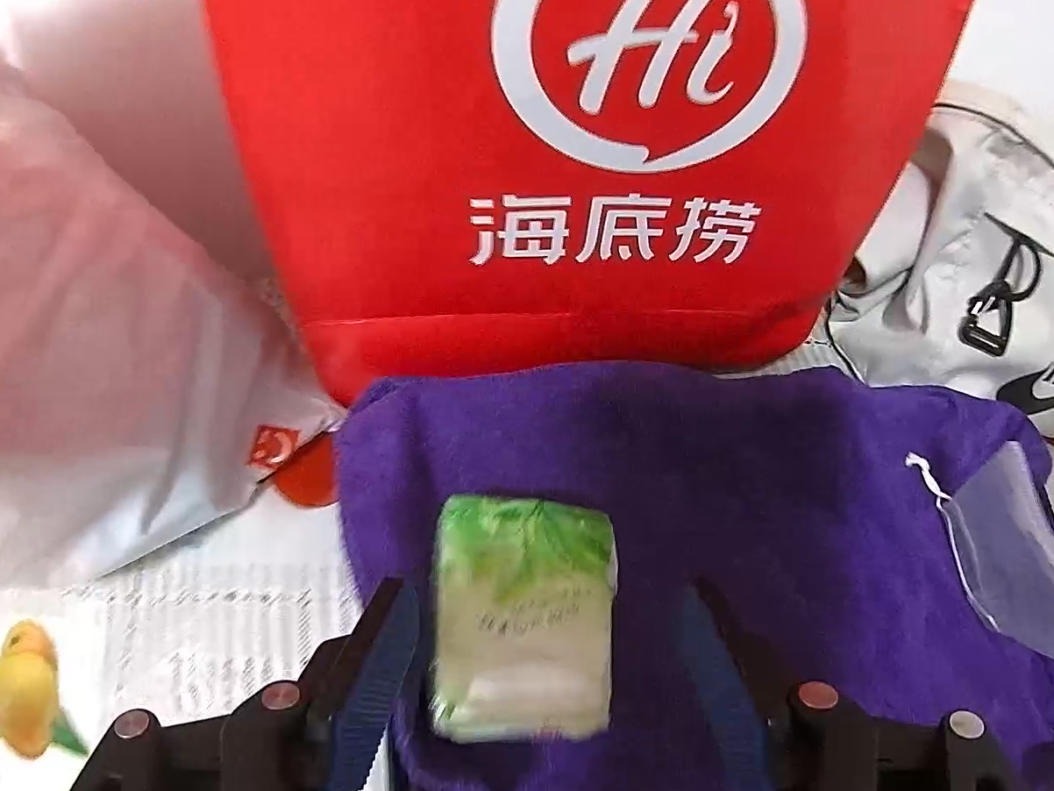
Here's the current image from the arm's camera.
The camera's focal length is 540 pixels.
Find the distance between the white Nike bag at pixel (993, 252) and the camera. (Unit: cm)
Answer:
I'd say 18.2 centimetres.
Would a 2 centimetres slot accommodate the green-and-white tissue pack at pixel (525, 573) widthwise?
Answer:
nope
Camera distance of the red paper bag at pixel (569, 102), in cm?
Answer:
Its depth is about 11.9 centimetres.
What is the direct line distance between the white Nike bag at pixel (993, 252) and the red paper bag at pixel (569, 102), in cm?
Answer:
approx 22.0 centimetres
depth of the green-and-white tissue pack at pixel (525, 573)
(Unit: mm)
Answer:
The camera is 164 millimetres from the green-and-white tissue pack at pixel (525, 573).
